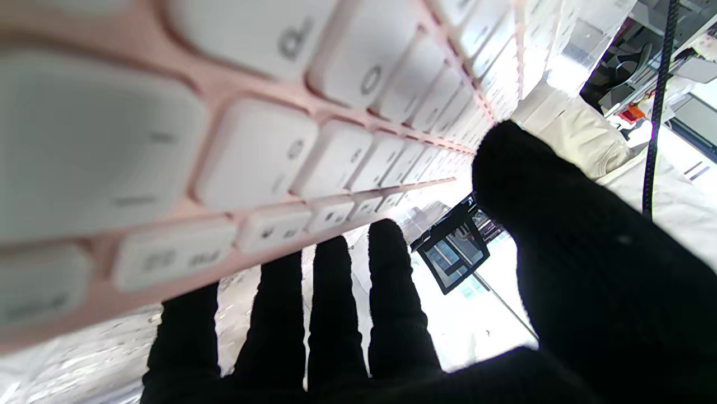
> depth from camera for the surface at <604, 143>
87.6 centimetres.
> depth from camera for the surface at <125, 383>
19.3 centimetres.
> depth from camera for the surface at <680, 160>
236.8 centimetres.
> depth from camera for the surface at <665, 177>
83.9 centimetres.
